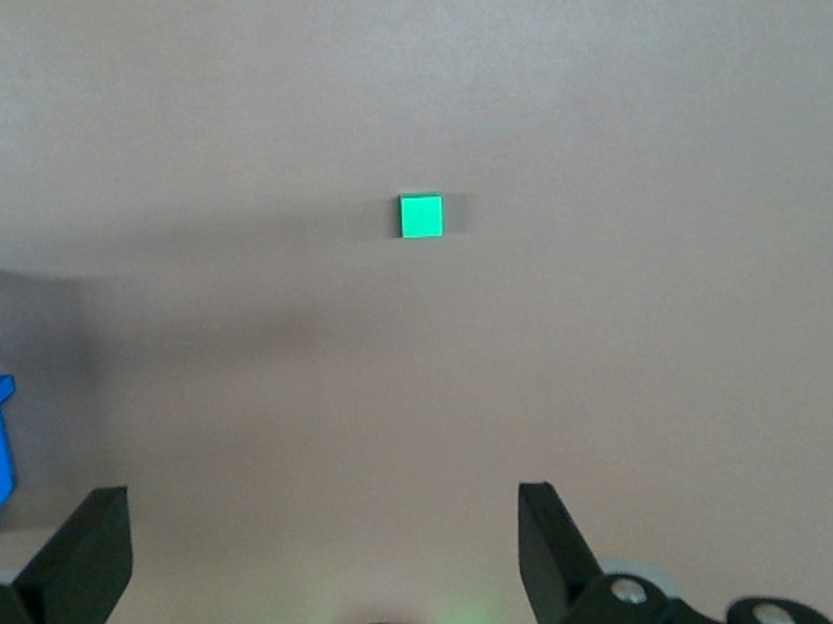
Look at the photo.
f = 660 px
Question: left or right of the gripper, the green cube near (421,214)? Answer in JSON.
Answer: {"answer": "right"}

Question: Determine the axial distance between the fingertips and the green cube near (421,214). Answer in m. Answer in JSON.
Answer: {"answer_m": 0.431}

